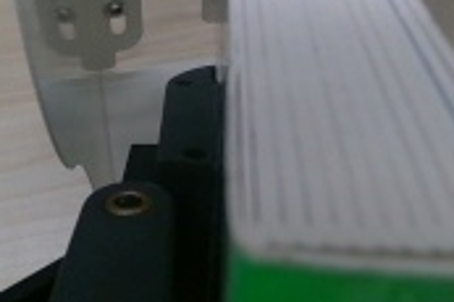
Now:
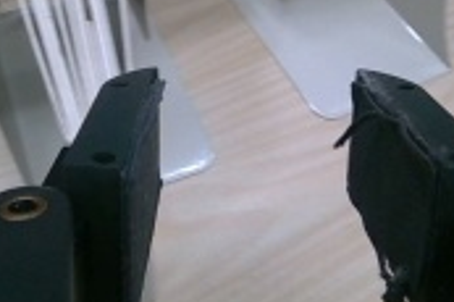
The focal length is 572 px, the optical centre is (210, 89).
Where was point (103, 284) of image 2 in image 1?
on the gripper
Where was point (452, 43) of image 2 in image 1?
out of view
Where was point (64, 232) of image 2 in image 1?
on the gripper
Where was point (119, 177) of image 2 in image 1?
on the gripper
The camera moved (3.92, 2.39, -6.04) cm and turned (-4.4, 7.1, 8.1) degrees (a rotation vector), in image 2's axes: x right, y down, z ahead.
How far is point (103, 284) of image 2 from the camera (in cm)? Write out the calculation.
In image 1: it moves with the camera, so can't triangulate
Depth by eye ≈ 7.8 cm
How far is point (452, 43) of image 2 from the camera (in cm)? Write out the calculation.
In image 1: out of view, so can't triangulate
Depth by eye ≈ 32.9 cm
